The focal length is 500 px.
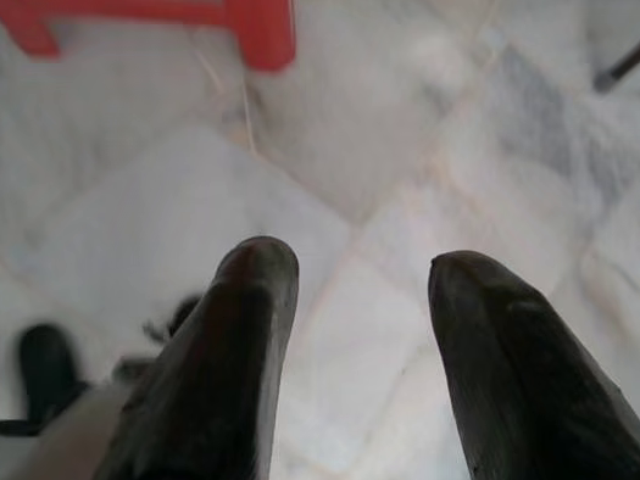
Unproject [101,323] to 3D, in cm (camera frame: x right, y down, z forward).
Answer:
(-27.5, 10.5, 62.5)

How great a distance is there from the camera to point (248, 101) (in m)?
0.646

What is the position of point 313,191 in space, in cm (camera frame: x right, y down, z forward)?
(-0.9, -6.5, 65.4)

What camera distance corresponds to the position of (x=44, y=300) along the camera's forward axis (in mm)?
619

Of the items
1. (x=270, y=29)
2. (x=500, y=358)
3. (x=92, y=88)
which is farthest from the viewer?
(x=92, y=88)

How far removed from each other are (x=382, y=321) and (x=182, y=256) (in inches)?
10.90

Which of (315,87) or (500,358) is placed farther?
(315,87)

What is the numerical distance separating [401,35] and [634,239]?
0.454 meters

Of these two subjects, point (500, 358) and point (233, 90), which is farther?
point (233, 90)

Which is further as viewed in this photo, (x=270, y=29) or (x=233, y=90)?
(x=233, y=90)

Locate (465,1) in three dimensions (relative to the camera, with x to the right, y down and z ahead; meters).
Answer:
(0.206, -0.339, 0.679)

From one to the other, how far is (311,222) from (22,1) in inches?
15.44

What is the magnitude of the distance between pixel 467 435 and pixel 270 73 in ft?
2.066

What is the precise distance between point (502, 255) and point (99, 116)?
57.0 centimetres

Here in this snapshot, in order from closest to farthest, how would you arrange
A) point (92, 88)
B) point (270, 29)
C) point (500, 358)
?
point (500, 358)
point (270, 29)
point (92, 88)

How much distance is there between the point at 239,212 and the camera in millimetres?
644

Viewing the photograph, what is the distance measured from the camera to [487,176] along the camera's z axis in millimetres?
680

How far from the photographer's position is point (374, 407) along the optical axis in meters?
0.659

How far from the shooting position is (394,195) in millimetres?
665

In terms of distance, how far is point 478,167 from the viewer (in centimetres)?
67.9

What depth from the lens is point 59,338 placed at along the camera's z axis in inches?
24.19

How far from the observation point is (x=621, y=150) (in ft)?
2.309

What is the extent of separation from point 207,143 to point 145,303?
0.221 metres
